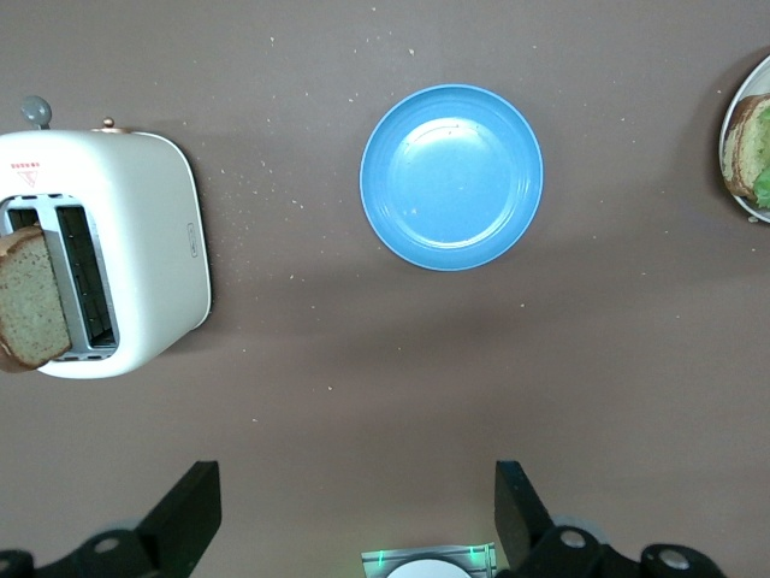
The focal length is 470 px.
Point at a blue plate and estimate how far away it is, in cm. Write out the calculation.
Position in the image: (452, 161)
Endpoints: (451, 84), (451, 270)
Size in the image = 270 - 84 = 186 px
True size ≈ 19.9 cm
Depth = focal length × true size / size in the image = 470 × 19.9 / 186 = 50.3 cm
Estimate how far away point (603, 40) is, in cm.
48.7
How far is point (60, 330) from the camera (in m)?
0.413
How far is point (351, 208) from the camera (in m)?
0.543
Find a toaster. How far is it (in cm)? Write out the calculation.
Position in the image: (108, 192)
Endpoints: (86, 130), (122, 372)
Size in the image = √((122 - 86)² + (372 - 130)²) = 245 px
True size ≈ 21.5 cm
Depth = focal length × true size / size in the image = 470 × 21.5 / 245 = 41.2 cm
